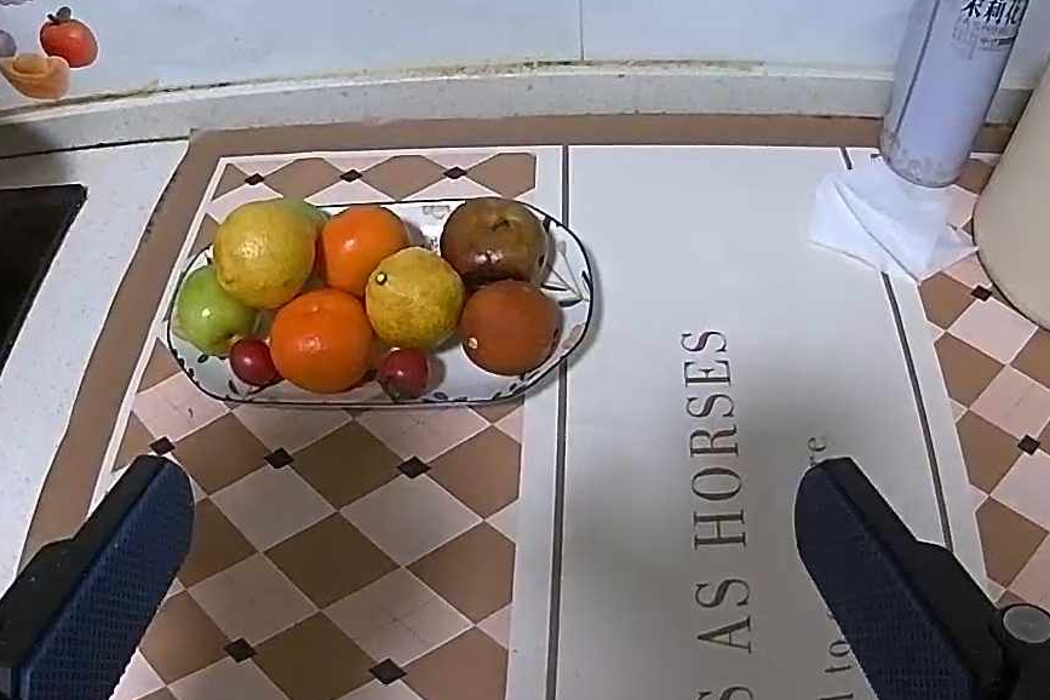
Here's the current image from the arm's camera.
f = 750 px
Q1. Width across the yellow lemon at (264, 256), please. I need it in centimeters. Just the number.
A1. 6.0

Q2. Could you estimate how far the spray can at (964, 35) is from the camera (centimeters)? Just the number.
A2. 41.5

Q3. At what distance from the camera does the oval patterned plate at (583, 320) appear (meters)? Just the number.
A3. 0.437

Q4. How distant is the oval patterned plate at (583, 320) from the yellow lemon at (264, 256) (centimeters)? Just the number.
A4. 18.8

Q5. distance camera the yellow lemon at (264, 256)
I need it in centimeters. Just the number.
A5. 41.1

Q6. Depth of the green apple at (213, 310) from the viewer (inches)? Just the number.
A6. 17.1

